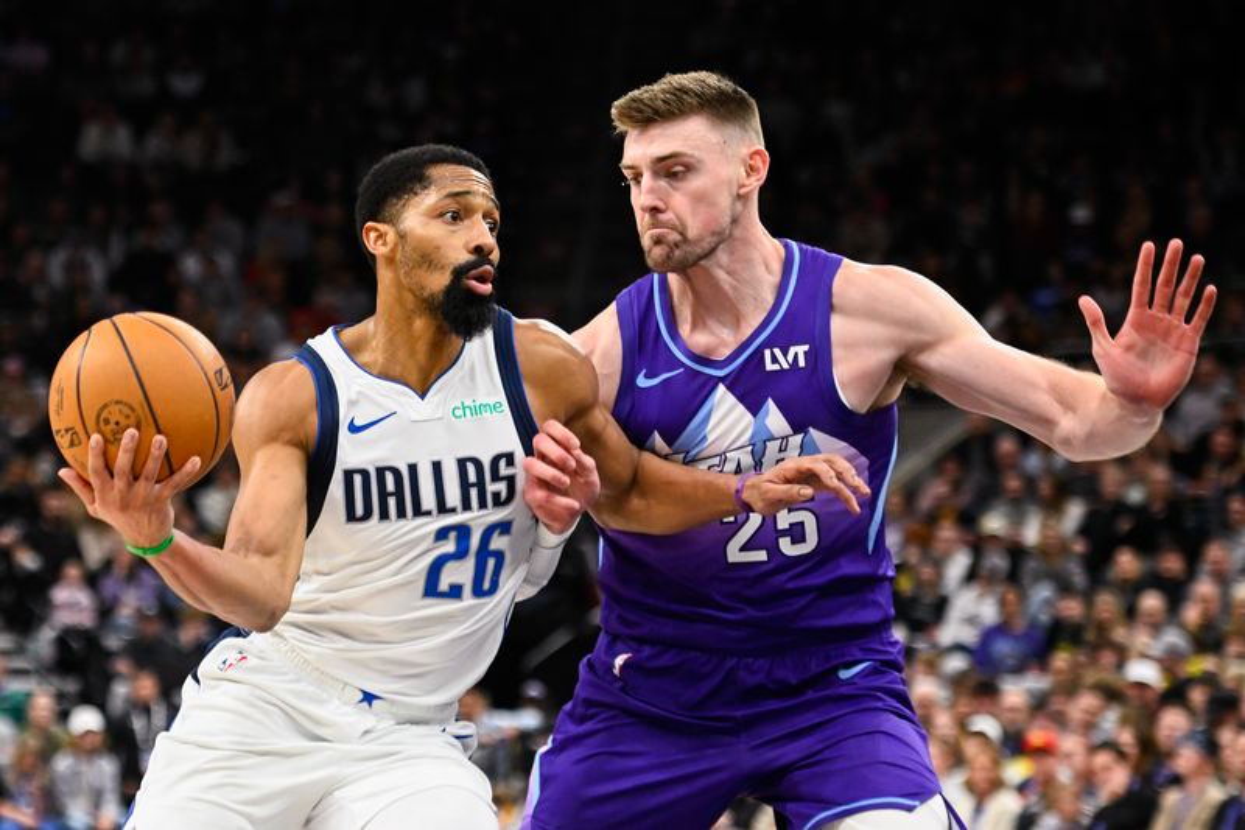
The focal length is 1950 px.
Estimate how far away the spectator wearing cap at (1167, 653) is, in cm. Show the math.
Edge pixels: (1154, 636), (1183, 673)
Physical size ~ 27.8 cm
Size in the image = sqrt((1183 - 1154)**2 + (673 - 636)**2) = 47 px
Depth = focal length * physical size / size in the image = 1950 * 27.8 / 47 = 1153.4 cm
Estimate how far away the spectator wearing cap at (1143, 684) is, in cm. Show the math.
Edge pixels: (1144, 657), (1144, 712)
Physical size ~ 31.2 cm
Size in the image = 712 - 657 = 55 px
Depth = focal length * physical size / size in the image = 1950 * 31.2 / 55 = 1106.2 cm
